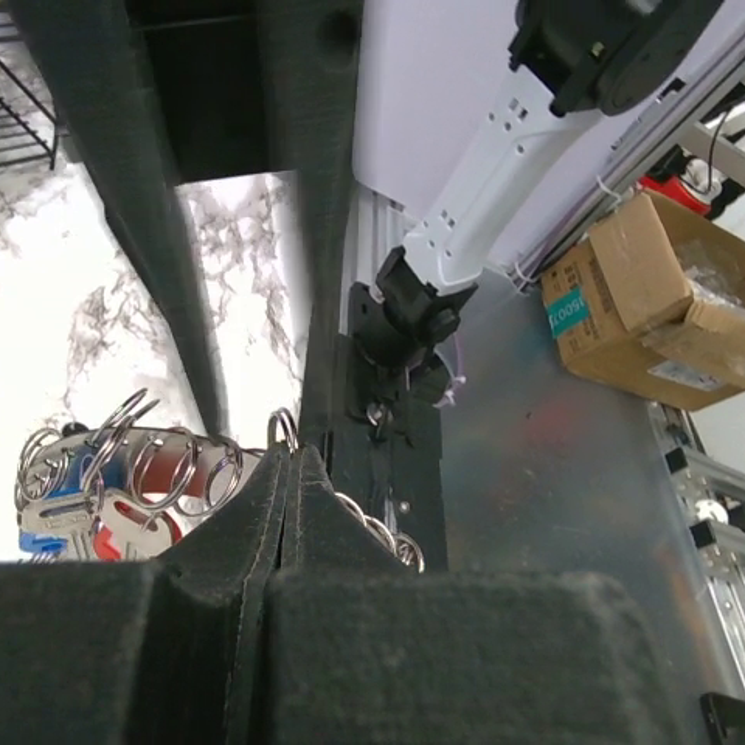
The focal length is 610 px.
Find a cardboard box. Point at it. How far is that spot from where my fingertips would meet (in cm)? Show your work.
Where the fingertips would meet: pixel (293, 456), depth ≈ 14.9 cm
Cardboard box: pixel (672, 311), depth ≈ 70.5 cm
Forward = object depth - fingertip depth = 70.5 - 14.9 = 55.6 cm
Right of the fingertips ≈ 42.0 cm
Down from the fingertips ≈ -9.9 cm
Distance = √(forward² + right² + down²) = √(55.6² + 42.0² + (-9.9)²) = 70.4 cm
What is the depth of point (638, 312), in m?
0.739
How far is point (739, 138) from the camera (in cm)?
77.2
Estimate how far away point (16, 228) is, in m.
0.551
